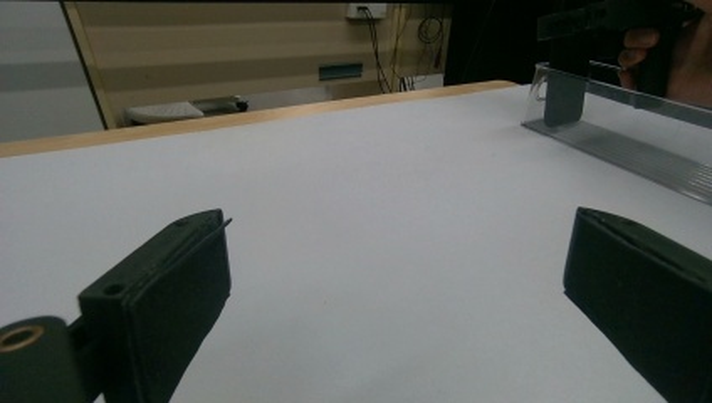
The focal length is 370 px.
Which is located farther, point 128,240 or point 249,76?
point 249,76

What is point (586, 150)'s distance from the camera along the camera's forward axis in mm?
393

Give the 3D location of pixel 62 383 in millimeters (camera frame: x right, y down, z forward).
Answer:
(-37, 23, 46)

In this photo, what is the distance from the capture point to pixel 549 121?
42.3cm

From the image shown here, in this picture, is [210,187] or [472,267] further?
[210,187]

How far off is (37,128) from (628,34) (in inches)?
58.65

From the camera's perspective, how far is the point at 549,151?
394 millimetres

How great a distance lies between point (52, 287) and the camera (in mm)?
201

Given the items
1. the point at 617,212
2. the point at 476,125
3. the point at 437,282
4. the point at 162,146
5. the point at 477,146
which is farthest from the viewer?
the point at 476,125

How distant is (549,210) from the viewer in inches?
11.53

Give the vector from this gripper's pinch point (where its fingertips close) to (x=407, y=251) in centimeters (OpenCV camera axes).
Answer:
(2.4, 2.5, 13.0)

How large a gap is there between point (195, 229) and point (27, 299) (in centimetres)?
18.7

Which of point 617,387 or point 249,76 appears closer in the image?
point 617,387

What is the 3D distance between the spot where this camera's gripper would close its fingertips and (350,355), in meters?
0.093

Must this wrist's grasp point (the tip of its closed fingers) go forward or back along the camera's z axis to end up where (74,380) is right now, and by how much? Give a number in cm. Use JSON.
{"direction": "back", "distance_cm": 6.8}

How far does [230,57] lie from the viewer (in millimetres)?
1334

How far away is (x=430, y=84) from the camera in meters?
1.832

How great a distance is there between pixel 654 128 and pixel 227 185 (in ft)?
1.275

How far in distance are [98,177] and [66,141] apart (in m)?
0.141

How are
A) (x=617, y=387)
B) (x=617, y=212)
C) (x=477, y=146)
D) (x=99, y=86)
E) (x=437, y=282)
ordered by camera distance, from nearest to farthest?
(x=617, y=387)
(x=437, y=282)
(x=617, y=212)
(x=477, y=146)
(x=99, y=86)

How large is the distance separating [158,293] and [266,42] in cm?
147.4

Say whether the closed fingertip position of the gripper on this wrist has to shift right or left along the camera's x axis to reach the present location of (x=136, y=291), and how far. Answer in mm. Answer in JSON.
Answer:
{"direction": "left", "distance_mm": 45}

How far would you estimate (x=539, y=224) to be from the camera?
277 millimetres

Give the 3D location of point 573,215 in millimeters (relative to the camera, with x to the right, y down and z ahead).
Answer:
(172, 11, 288)

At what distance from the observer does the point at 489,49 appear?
1.436m

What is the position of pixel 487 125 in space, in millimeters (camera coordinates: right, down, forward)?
(163, -96, 454)

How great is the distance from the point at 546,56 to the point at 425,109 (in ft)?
3.859
